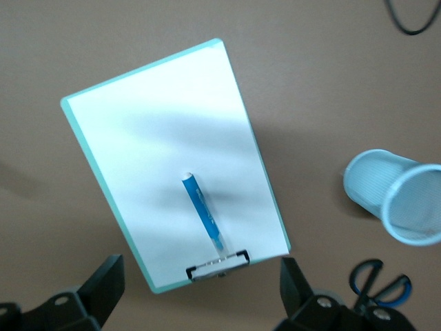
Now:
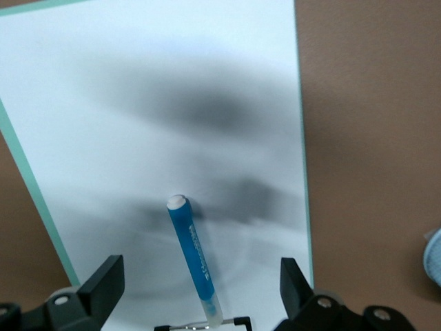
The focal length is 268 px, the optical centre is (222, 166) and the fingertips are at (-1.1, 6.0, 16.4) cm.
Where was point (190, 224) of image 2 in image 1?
[197, 188]
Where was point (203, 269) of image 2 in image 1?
[209, 217]
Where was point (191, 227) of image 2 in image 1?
[198, 190]
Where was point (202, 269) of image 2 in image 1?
[208, 217]
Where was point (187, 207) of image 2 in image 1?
[193, 178]
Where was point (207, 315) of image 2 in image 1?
[217, 250]
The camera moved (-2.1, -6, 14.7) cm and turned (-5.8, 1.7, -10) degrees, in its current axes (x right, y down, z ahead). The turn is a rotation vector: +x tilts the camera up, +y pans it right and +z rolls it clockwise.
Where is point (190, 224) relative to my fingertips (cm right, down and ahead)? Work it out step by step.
Match in image 1: (197, 188)
Lens distortion: small
Without the rotation = (197, 188) rotated by (5.8, -1.7, 10) degrees = (188, 156)
Parallax in y = 156 - 224 = -68 px
Pixels from centre = 156 - 166 = -10 px
Depth = (focal length * move down - pixels from centre * move ahead) / parallax = (268 * (-6) - (-10) * 14.7) / (-68) = (-1608 - (-147)) / (-68) = -1461 / (-68) = 21.5 cm
Right of the camera = (x - centre x) * depth / focal length = (190 - 222) * 21.5 / 268 = -2.6 cm
Down from the camera = (y - centre y) * depth / focal length = (224 - 166) * 21.5 / 268 = 4.7 cm
Offset = (right, down, depth) - fingertips = (-2.6, 4.7, 21.5) - (-1.1, 6.0, 16.4) = (-1.5, -1.3, 5.1) cm
Between the fingers? no
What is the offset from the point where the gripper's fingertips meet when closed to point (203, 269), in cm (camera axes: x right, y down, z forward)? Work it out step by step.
Match in image 1: (209, 217)
Lens distortion: small
Without the rotation = (209, 217) rotated by (5.8, -1.7, 10) degrees = (195, 186)
Parallax in y = 186 - 269 = -83 px
Pixels from centre = 186 - 166 = 20 px
Depth = (focal length * move down - pixels from centre * move ahead) / parallax = (268 * (-6) - 20 * 14.7) / (-83) = (-1608 - 294) / (-83) = -1902 / (-83) = 22.9 cm
Right of the camera = (x - centre x) * depth / focal length = (203 - 222) * 22.9 / 268 = -1.6 cm
Down from the camera = (y - centre y) * depth / focal length = (269 - 166) * 22.9 / 268 = 8.8 cm
Offset = (right, down, depth) - fingertips = (-1.6, 8.8, 22.9) - (-1.1, 6.0, 16.4) = (-0.5, 2.8, 6.5) cm
Between the fingers? no
